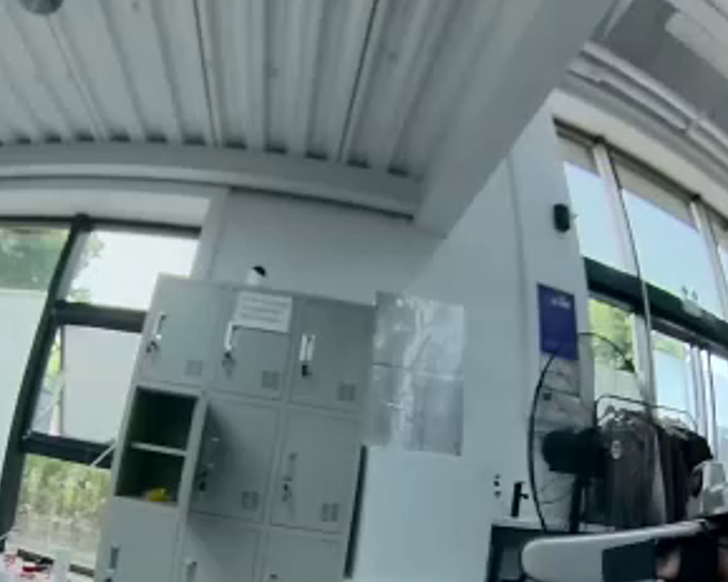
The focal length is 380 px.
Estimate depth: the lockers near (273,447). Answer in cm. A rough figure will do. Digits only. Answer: 122
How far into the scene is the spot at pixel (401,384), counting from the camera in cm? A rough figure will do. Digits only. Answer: 152
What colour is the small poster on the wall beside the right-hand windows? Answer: The poster is dark blue.
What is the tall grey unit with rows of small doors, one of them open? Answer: It is a set of lockers.
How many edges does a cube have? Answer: Twelve
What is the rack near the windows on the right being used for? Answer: Hanging clothes
